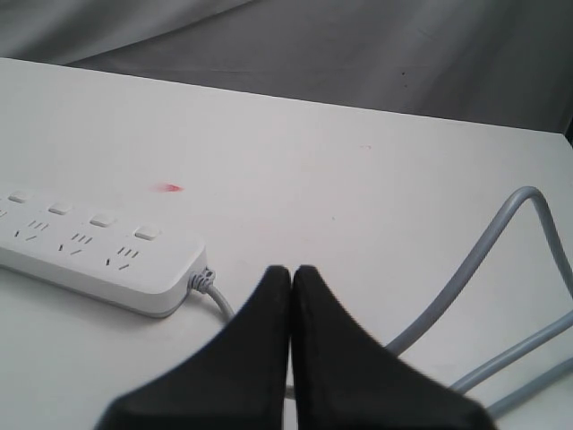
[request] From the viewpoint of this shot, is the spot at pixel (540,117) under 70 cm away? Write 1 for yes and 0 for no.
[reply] 0
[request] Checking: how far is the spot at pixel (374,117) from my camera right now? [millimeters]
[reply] approx. 654 mm
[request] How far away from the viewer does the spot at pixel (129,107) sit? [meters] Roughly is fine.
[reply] approx. 0.62 m
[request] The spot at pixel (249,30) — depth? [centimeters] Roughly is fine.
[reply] approx. 118 cm
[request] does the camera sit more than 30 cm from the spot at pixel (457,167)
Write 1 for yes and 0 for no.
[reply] 1
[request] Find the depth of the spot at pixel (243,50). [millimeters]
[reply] approx. 1210 mm
